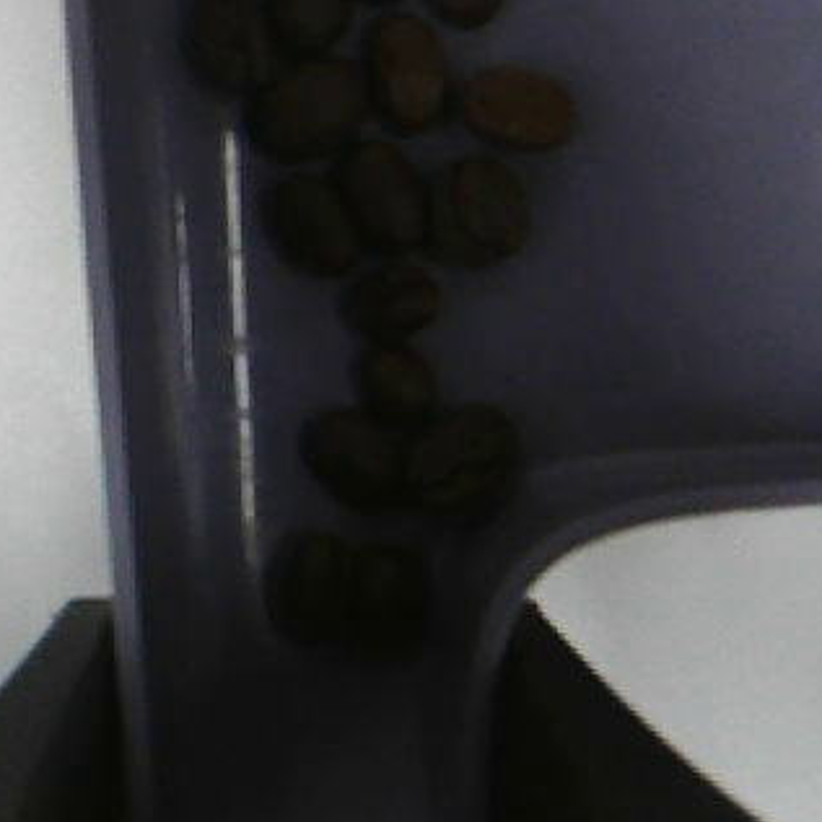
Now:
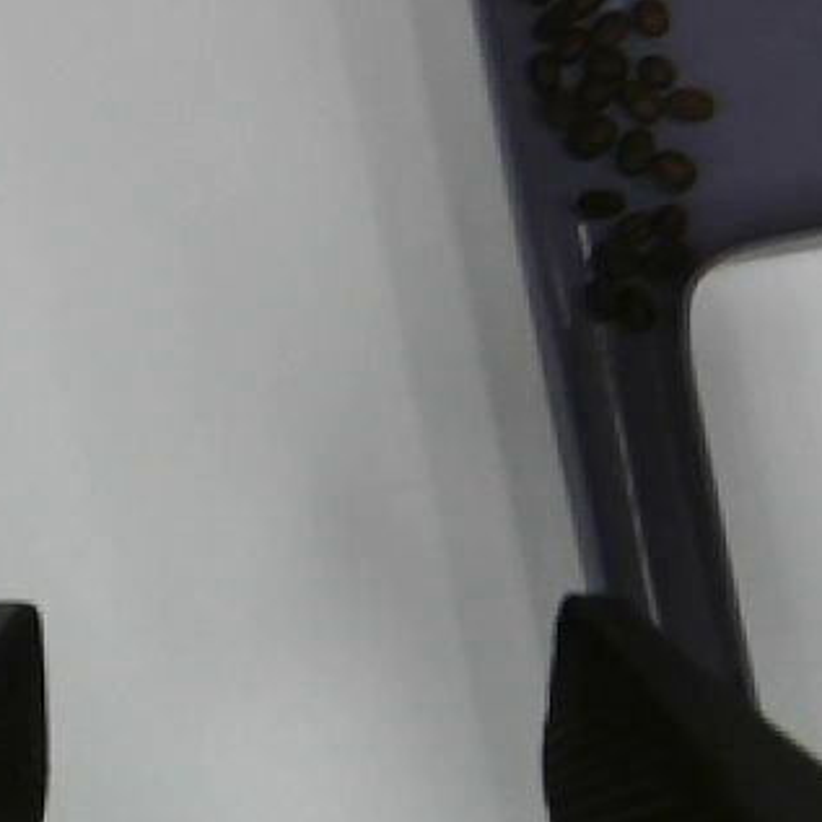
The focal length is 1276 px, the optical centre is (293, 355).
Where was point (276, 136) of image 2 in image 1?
out of view
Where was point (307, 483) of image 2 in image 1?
hidden
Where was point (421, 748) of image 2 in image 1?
out of view
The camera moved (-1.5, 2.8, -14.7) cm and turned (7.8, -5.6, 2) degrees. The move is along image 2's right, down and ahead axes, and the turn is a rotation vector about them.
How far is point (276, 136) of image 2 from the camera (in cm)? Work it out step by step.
Same point in image 1: out of view, so can't triangulate
Estimated depth ≈ 30.7 cm
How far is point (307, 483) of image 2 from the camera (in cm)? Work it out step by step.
Same point in image 1: hidden, so can't triangulate
Estimated depth ≈ 29.9 cm
